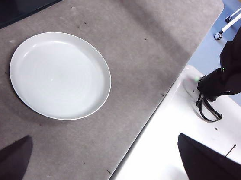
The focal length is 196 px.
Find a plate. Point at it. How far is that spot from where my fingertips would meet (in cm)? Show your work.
Where the fingertips would meet: at (107, 139), depth ≈ 12.3 cm
Plate: at (60, 75), depth ≈ 37.9 cm
Ahead = object depth - fingertip depth = 37.9 - 12.3 = 25.6 cm
Right of the fingertips ≈ -8.9 cm
Down from the fingertips ≈ -6.3 cm
Straight-line distance = √(ahead² + right² + down²) = √(25.6² + (-8.9)² + (-6.3)²) = 27.8 cm
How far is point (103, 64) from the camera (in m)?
0.42
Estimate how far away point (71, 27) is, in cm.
44.5
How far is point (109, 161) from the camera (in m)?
0.35
